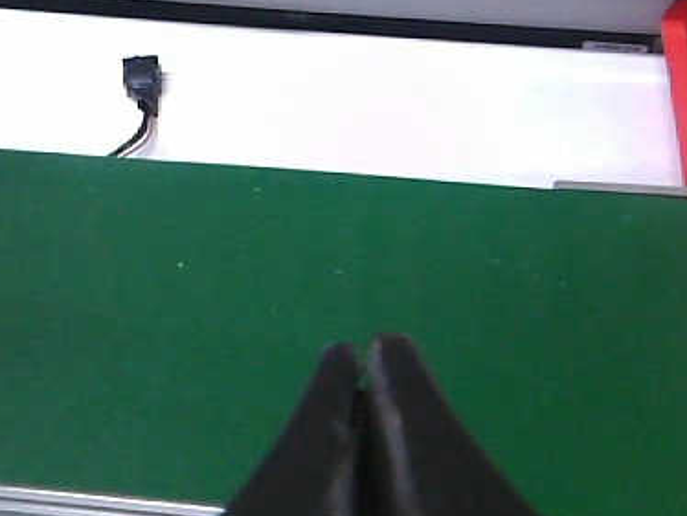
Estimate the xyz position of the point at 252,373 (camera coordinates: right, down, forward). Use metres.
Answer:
(-0.033, 0.042, 0.336)

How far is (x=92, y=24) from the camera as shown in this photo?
0.565 m

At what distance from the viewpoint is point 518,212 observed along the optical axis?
1.225ft

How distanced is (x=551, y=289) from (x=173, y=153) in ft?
0.775

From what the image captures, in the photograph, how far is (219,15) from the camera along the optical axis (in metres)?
0.564

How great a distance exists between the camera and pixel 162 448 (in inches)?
12.64

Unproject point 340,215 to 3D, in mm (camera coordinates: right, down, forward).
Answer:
(-1, -18, 376)

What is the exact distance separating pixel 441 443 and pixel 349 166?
1.322 ft

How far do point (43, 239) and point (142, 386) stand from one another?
84 millimetres

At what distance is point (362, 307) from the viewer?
0.350 m

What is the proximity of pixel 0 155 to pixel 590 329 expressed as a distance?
10.29 inches

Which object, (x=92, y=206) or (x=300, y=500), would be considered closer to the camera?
(x=300, y=500)

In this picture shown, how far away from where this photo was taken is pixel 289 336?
1.129 feet

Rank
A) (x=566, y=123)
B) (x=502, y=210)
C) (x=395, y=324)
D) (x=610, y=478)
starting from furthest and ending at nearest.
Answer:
(x=566, y=123) → (x=502, y=210) → (x=395, y=324) → (x=610, y=478)

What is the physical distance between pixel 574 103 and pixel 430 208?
17.5cm

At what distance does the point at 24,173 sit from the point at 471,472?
0.351m

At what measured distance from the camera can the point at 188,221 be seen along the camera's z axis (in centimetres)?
37.7

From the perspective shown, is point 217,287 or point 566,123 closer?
point 217,287

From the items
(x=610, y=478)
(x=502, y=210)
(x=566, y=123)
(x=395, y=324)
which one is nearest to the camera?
(x=610, y=478)

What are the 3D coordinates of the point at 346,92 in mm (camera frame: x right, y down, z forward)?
(2, -96, 520)

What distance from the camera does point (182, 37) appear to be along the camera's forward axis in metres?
0.554

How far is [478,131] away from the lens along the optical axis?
497mm

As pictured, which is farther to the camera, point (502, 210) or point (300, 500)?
point (502, 210)
